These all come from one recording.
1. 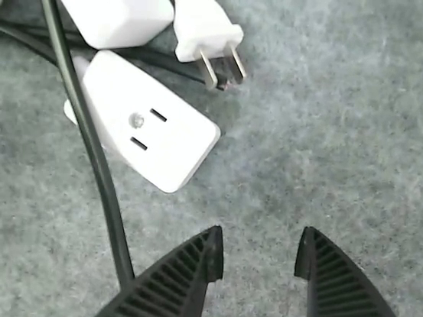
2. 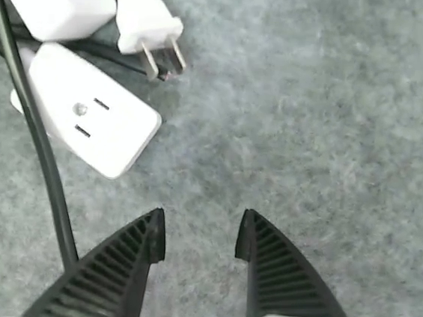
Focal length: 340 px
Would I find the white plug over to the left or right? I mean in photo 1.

left

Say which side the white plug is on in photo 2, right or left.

left

